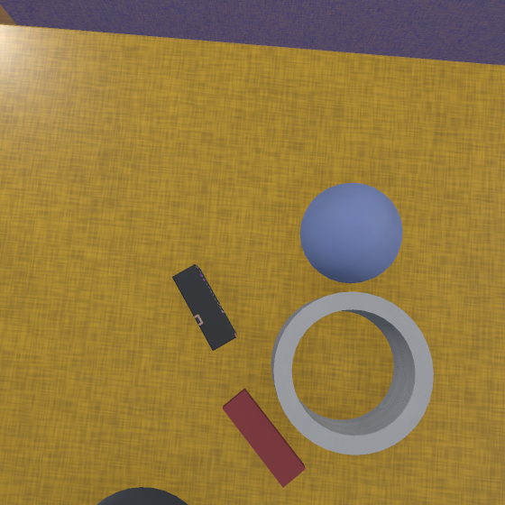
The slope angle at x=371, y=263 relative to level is 48°.
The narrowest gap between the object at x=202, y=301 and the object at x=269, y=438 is 3 centimeters.
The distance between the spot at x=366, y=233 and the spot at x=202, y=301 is 11 centimeters.
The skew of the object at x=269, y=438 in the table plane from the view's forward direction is 37°.
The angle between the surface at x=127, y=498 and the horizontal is 90°.
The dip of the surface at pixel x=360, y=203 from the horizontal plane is 24°.
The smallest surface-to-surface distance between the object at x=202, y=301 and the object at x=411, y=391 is 3 centimeters.
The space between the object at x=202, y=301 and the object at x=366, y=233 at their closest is 7 centimeters.
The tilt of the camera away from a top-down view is 8°.
